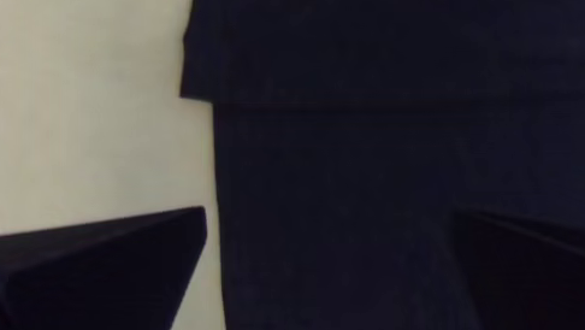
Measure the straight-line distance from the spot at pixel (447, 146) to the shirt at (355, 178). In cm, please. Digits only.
6
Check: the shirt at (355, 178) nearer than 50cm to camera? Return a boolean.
True
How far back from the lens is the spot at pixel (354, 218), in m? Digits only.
0.25
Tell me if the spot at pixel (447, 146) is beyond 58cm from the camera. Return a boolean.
False
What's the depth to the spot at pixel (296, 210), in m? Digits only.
0.24
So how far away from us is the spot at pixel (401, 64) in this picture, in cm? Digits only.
23
